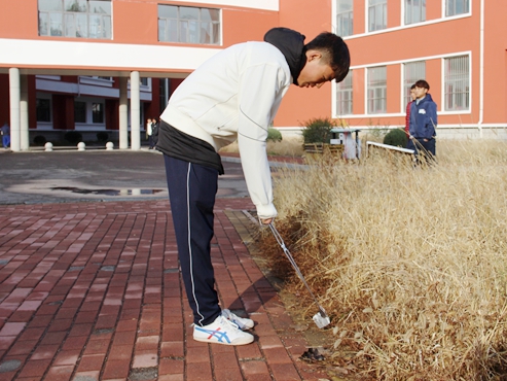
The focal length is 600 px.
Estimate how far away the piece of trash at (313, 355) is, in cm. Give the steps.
Edge pixels: (299, 356), (324, 356)
True size ≈ 13.4 cm
Size in the image = 324 - 299 = 25 px
Depth = focal length · true size / size in the image = 600 · 13.4 / 25 = 321.6 cm
